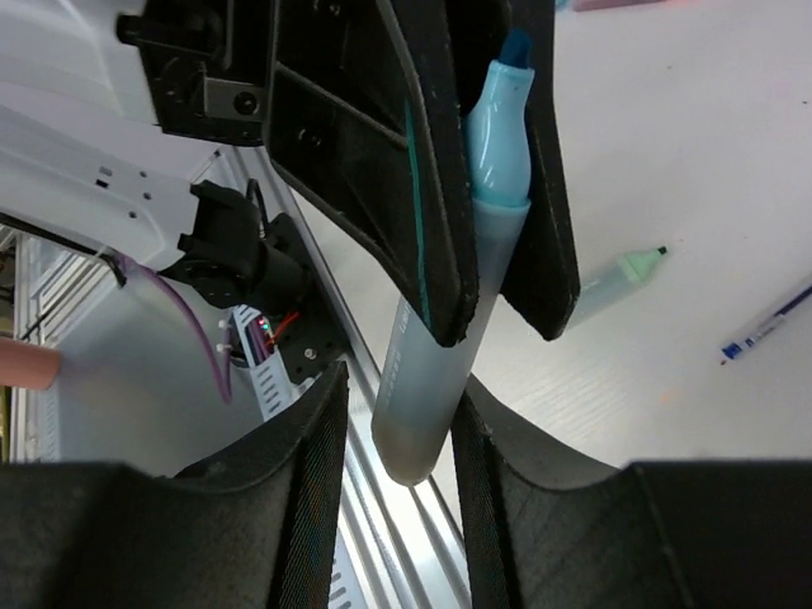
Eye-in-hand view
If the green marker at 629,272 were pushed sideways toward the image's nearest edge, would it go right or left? right
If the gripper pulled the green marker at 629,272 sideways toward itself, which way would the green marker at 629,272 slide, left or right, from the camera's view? left
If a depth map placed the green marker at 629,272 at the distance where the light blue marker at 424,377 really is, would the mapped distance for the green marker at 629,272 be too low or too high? too low
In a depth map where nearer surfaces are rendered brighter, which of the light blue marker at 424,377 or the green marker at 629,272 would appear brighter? the light blue marker
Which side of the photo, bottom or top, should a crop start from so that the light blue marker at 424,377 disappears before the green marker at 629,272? bottom
